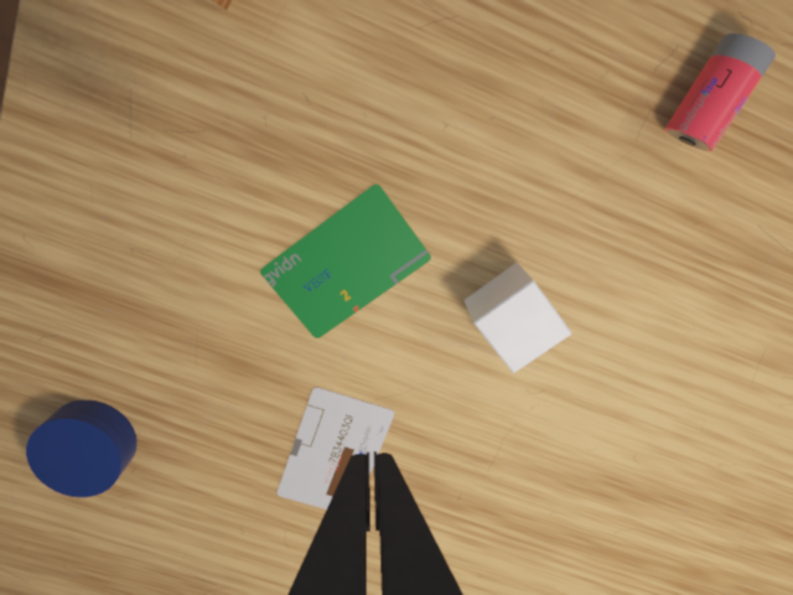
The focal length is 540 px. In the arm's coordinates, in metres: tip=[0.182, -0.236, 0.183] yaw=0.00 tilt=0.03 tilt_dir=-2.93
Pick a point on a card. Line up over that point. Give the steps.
Card: at (346, 262)
Spot straight below the gripper: (378, 278)
Error right in the picture ≈ -0.019 m
Error up in the picture ≈ 0.010 m
Picture right, in the arm's axes = (cos(yaw), sin(yaw)) = (cos(0.00), sin(0.00)) = (1.000, 0.000)
Picture up, in the arm's axes = (-sin(yaw), cos(yaw)) = (0.000, 1.000)
Move = error right × picture right + error up × picture up = -0.019 × (1.000, 0.000) + 0.010 × (0.000, 1.000) = (-0.019, 0.010) m
New position = tip + move = (0.182, -0.236) + (-0.019, 0.010) = (0.163, -0.226) m
Length of the move = √((-0.019)² + 0.010²) = 0.021 m
Lined up to begin with (within 0.02 m)? 0.021 ≥ 0.02, so no
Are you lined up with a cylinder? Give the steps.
Cylinder: at (82, 448)
Spot straight below the gripper: (378, 278)
Error right in the picture ≈ -0.178 m
Error up in the picture ≈ -0.097 m
Picture right, in the arm's axes = (cos(yaw), sin(yaw)) = (cos(0.00), sin(0.00)) = (1.000, 0.000)
Picture up, in the arm's axes = (-sin(yaw), cos(yaw)) = (0.000, 1.000)
Move = error right × picture right + error up × picture up = -0.178 × (1.000, 0.000) + (-0.097) × (0.000, 1.000) = (-0.178, -0.097) m
New position = tip + move = (0.182, -0.236) + (-0.178, -0.097) = (0.004, -0.333) m
Length of the move = √((-0.178)² + (-0.097)²) = 0.203 m
Lined up (within 0.02 m)? 0.203 ≥ 0.02, so no
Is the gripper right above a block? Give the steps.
Block: at (516, 317)
Spot straight below the gripper: (378, 278)
Error right in the picture ≈ 0.072 m
Error up in the picture ≈ -0.011 m
Picture right, in the arm's axes = (cos(yaw), sin(yaw)) = (cos(0.00), sin(0.00)) = (1.000, 0.000)
Picture up, in the arm's axes = (-sin(yaw), cos(yaw)) = (0.000, 1.000)
Move = error right × picture right + error up × picture up = 0.072 × (1.000, 0.000) + (-0.011) × (0.000, 1.000) = (0.072, -0.011) m
New position = tip + move = (0.182, -0.236) + (0.072, -0.011) = (0.254, -0.247) m
Length of the move = √(0.072² + (-0.011)²) = 0.073 m
Lined up (within 0.02 m)? 0.073 ≥ 0.02, so no
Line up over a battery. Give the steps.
Battery: at (720, 91)
Spot straight below the gripper: (378, 278)
Error right in the picture ≈ 0.168 m
Error up in the picture ≈ 0.101 m
Picture right, in the arm's axes = (cos(yaw), sin(yaw)) = (cos(0.00), sin(0.00)) = (1.000, 0.000)
Picture up, in the arm's axes = (-sin(yaw), cos(yaw)) = (0.000, 1.000)
Move = error right × picture right + error up × picture up = 0.168 × (1.000, 0.000) + 0.101 × (0.000, 1.000) = (0.168, 0.101) m
New position = tip + move = (0.182, -0.236) + (0.168, 0.101) = (0.350, -0.135) m
Length of the move = √(0.168² + 0.101²) = 0.196 m
Lined up to begin with (within 0.02 m)? 0.196 ≥ 0.02, so no
